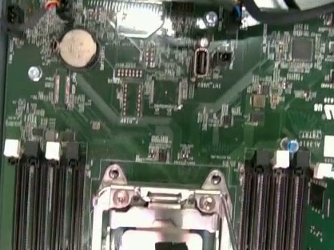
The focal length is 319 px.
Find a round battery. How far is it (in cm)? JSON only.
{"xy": [77, 48], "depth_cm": 16.7}
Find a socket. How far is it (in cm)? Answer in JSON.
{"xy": [155, 200], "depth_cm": 16.8}
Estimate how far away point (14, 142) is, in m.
0.156
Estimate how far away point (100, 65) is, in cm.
17.4
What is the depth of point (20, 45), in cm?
17.3
